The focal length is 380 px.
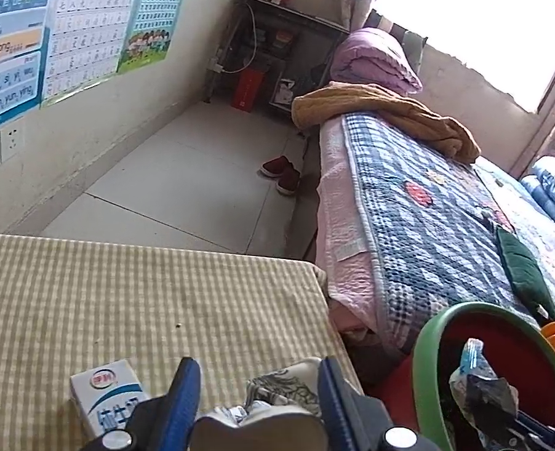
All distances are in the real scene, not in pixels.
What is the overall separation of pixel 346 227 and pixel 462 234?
303 mm

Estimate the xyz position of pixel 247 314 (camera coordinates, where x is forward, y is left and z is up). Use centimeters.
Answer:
(40.4, 3.2, -9.6)

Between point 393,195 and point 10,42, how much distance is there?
832 millimetres

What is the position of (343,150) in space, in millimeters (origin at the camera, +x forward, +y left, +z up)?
(1021, -182, 209)

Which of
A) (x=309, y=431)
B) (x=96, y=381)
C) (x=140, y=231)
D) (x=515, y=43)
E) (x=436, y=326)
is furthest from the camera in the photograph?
(x=515, y=43)

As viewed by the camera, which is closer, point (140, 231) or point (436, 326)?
point (436, 326)

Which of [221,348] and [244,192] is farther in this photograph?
[244,192]

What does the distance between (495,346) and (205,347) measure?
0.358 m

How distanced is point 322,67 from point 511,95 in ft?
4.749

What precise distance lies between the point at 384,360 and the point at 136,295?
1.002ft

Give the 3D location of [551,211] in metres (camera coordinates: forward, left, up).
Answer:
(1.682, -1.497, 0.128)

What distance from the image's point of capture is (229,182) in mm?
1558

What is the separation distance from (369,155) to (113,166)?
37.75 inches

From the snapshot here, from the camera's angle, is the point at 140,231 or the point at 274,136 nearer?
the point at 140,231

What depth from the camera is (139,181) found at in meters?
1.345

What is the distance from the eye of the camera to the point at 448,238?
701mm

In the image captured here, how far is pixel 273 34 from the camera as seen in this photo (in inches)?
89.41

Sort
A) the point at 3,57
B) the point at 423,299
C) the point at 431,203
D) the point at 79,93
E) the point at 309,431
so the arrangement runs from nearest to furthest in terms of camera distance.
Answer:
the point at 309,431
the point at 423,299
the point at 3,57
the point at 431,203
the point at 79,93

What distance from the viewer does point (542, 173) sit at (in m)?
1.841

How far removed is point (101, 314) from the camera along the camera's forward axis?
0.333 metres

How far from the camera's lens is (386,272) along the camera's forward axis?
1.606 feet

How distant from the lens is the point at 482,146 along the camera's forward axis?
2.599m

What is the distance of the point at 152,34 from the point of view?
1.200 m
